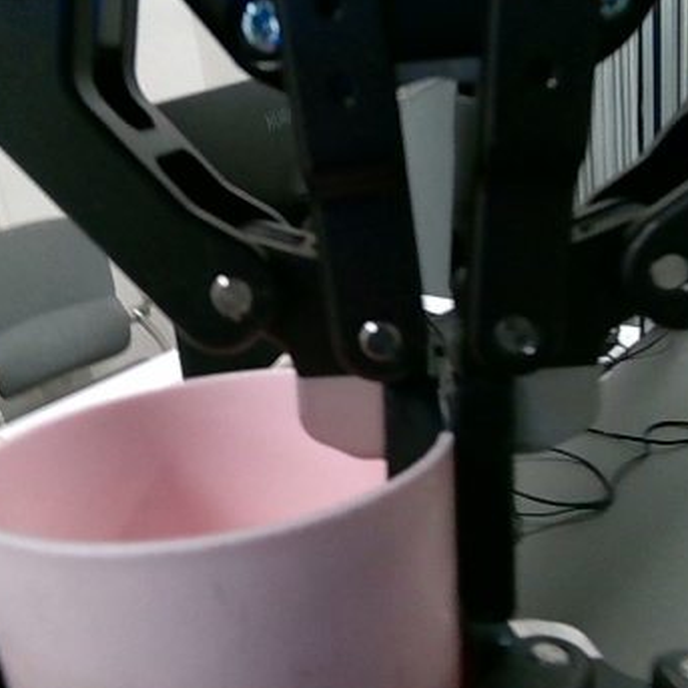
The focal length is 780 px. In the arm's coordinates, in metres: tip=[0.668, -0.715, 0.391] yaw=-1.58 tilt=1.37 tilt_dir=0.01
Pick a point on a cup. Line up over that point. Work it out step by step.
Cup: at (219, 622)
Spot straight below the gripper: (256, 603)
Offset right in the image: about 0.007 m (as if seen from straight overhead; perspective puts the point's pixel left of the landing spot)
Offset up in the image: about -0.063 m
Image right, in the arm's axes = (cos(yaw), sin(yaw)) = (cos(-1.58), sin(-1.58)) = (-0.009, -1.000)
Image up, in the arm's axes = (-sin(yaw), cos(yaw)) = (1.000, -0.009)
Move = offset right * image right + offset up * image up = 0.007 * (-0.009, -1.000) + (-0.063) * (1.000, -0.009) = (-0.063, -0.006) m
New position = tip + move = (0.668, -0.715) + (-0.063, -0.006) = (0.605, -0.721) m
Length of the move = sqrt((-0.063)^2 + (-0.006)^2) = 0.063 m
Lined up already (within 0.02 m)? 0.063 >= 0.02, so no
